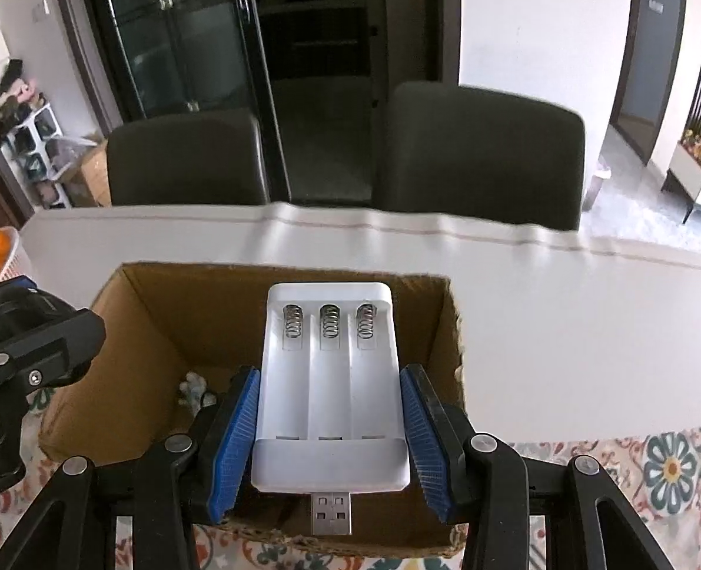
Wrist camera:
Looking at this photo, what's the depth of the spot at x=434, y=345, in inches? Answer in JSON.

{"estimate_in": 9.6}

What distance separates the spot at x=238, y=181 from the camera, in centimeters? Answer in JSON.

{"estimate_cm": 54.6}

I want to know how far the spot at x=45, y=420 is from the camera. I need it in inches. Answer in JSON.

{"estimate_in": 5.9}

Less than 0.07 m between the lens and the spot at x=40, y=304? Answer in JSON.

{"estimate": false}

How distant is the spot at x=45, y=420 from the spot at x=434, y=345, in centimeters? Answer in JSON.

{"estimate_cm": 26.3}

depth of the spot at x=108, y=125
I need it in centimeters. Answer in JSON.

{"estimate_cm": 132.8}

